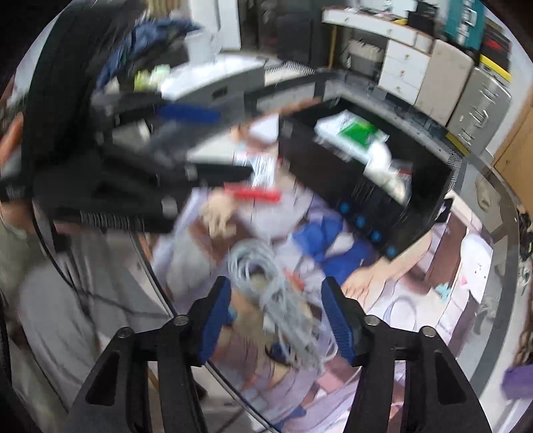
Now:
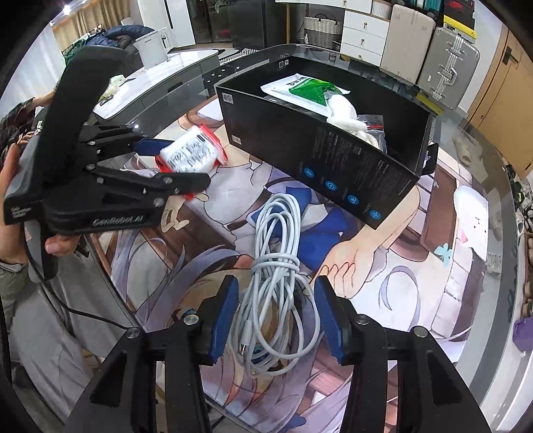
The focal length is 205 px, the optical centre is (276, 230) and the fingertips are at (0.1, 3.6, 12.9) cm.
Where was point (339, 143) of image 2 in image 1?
[375, 188]
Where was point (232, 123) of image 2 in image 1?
[285, 151]
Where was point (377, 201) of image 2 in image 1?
[395, 239]
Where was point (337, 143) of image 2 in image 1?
[374, 188]
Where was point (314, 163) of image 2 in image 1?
[351, 200]
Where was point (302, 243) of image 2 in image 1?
[330, 265]
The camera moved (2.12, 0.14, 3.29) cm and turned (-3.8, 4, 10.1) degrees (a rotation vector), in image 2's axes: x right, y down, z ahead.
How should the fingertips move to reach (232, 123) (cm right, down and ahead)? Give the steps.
Match in image 1: (285, 151)
Lens distortion: too large to triangulate
Estimated depth: about 17.3 cm
Right of the camera: about -4.2 cm
Down from the camera: about -10.2 cm
Offset = (right, down, depth) - fingertips = (-4.2, -10.2, 17.3) - (0.1, 3.6, 12.9) = (-4.3, -13.8, 4.4) cm
Is that point where the fingertips would close? no
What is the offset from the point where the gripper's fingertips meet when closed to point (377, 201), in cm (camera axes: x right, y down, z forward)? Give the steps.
Match in image 1: (395, 239)
Lens distortion: too large to triangulate
Estimated depth: about 13.6 cm
Right of the camera: about 7.4 cm
Down from the camera: about -2.2 cm
Offset = (right, down, depth) - fingertips = (7.4, -2.2, 13.6) - (0.1, 3.6, 12.9) = (7.3, -5.8, 0.7) cm
Is that point where the fingertips would close? no
